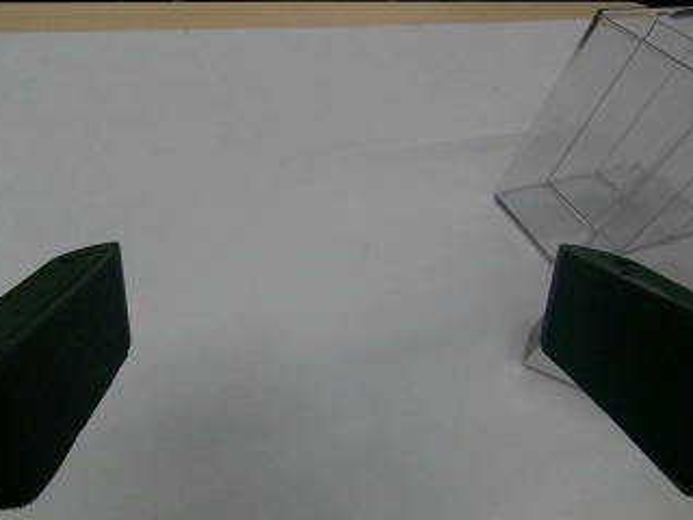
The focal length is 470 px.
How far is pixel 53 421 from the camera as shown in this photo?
6.8 centimetres

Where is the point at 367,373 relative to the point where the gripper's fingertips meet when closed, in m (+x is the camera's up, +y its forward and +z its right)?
(-0.043, 0.077, 0.008)

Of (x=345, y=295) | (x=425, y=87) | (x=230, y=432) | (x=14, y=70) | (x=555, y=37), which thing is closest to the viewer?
(x=230, y=432)

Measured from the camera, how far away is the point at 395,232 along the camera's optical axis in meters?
0.243

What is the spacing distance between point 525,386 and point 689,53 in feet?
0.582

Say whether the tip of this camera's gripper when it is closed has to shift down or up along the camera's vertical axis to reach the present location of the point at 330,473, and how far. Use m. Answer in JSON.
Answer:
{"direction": "down", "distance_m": 0.071}

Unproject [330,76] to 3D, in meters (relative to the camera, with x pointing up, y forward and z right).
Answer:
(0.129, 0.332, -0.012)

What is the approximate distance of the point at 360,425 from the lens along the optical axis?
0.174m

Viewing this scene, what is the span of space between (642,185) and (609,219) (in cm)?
2.2

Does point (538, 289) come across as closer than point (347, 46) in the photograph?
Yes

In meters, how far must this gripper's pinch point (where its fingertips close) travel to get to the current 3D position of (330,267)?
0.108

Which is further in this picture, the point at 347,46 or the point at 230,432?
the point at 347,46

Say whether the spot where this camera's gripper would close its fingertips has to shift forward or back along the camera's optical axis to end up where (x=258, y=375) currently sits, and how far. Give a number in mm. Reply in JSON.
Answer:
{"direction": "forward", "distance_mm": 66}

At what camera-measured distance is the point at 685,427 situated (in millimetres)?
77

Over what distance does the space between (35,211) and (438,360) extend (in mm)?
194

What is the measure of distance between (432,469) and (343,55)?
297 millimetres

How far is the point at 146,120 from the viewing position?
10.38 inches

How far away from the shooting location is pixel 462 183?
0.925 ft

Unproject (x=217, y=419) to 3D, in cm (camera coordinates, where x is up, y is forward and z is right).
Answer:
(-5.7, 16.4, -4.6)

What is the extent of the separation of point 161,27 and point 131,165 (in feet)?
0.662

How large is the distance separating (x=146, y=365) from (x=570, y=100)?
0.702ft

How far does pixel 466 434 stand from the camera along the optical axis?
0.181 metres

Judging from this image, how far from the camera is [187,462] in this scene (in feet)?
0.502

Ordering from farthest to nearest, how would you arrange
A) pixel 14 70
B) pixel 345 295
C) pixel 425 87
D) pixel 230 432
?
pixel 425 87 → pixel 14 70 → pixel 345 295 → pixel 230 432

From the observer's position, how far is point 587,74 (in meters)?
0.209

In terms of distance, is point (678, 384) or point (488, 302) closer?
point (678, 384)

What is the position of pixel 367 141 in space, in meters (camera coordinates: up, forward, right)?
(0.072, 0.290, 0.012)
